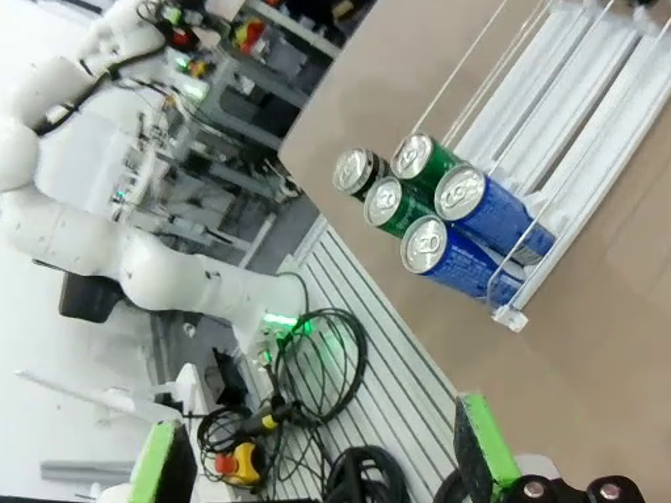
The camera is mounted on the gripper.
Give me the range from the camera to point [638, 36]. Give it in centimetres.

About 42.5 cm

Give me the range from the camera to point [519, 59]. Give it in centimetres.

About 55.9 cm

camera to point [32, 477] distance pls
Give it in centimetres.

About 224.0 cm

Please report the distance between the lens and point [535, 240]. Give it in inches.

About 16.6 in

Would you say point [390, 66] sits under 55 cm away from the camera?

No

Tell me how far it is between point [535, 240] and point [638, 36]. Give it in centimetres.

About 28.4 cm

